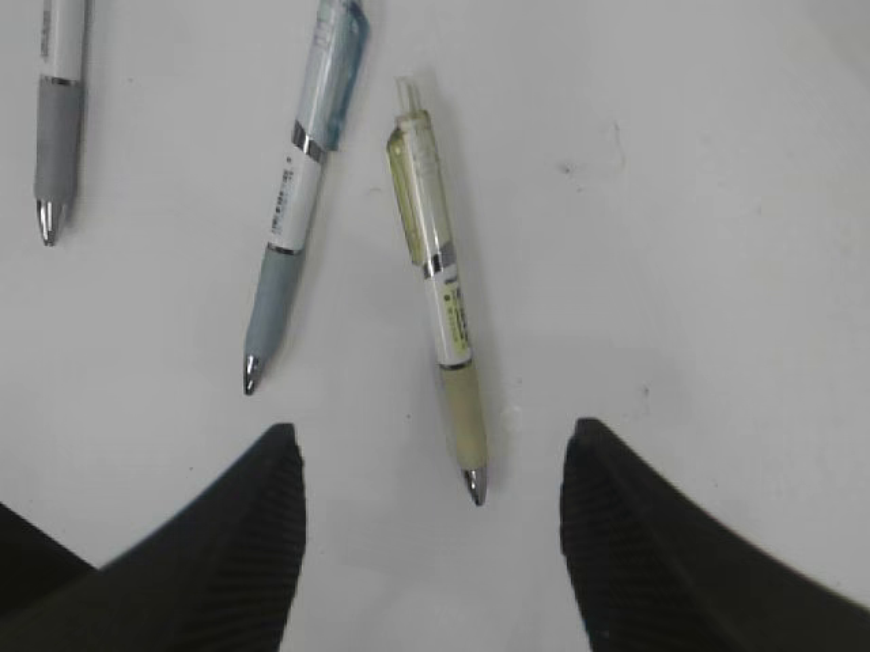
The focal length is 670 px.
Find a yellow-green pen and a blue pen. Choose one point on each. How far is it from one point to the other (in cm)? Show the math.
Yellow-green pen: at (437, 288), depth ≈ 22.4 cm
Blue pen: at (301, 190), depth ≈ 21.7 cm
Offset in the image plane ≈ 5.4 cm
Depth offset = 22.4 - 21.7 = 0.7 cm
Distance = √(offset in the image plane² + depth offset²) = √(5.4² + 0.7²) = 5.4 cm
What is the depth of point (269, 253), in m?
0.22
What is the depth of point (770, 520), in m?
0.24
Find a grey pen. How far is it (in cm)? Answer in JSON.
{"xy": [57, 95], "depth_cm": 21.9}
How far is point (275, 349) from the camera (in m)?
0.24
